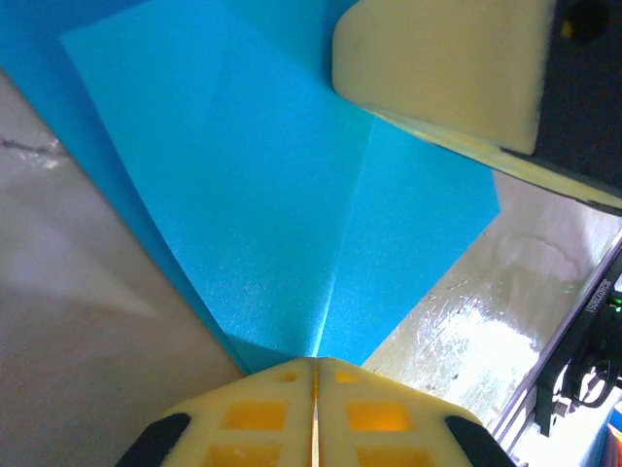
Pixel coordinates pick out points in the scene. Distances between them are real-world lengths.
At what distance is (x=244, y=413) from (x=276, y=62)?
66 millimetres

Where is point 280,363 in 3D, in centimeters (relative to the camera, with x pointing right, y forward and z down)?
(-0.7, 9.1, 3.1)

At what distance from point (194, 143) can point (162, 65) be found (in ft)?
0.041

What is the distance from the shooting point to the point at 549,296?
0.753 feet

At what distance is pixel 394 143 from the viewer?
0.322 ft

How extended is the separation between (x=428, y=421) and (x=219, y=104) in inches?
2.51

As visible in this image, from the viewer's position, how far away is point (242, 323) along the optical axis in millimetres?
80

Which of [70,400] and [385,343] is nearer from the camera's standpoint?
[70,400]

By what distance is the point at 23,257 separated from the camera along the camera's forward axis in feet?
0.172

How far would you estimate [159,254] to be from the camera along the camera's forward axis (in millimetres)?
65

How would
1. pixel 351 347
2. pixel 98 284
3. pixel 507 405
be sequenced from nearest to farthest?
pixel 98 284
pixel 351 347
pixel 507 405

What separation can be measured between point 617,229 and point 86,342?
389 millimetres

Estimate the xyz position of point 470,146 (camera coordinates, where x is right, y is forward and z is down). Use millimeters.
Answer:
(28, 67, -15)

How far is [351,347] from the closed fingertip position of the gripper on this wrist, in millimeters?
16

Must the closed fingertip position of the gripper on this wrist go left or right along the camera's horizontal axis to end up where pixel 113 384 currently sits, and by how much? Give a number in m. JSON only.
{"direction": "left", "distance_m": 0.035}

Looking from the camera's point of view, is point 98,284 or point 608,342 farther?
point 608,342

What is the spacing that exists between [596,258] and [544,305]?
103 millimetres

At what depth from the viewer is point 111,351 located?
6.4cm

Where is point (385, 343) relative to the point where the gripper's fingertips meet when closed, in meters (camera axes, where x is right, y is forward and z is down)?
(0.022, 0.024, 0.005)

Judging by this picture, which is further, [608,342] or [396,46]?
[608,342]

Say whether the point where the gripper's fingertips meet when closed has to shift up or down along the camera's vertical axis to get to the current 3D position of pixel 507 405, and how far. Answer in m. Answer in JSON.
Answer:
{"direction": "down", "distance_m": 0.074}

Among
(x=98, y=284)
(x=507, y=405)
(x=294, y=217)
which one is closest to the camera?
(x=98, y=284)

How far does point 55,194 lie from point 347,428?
0.184 ft

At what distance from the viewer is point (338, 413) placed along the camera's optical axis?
0.065 meters

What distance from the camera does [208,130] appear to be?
6.5 cm

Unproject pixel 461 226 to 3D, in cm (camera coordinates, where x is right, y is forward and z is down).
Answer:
(5.2, 13.2, -0.2)

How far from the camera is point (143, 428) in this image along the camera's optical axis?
71mm
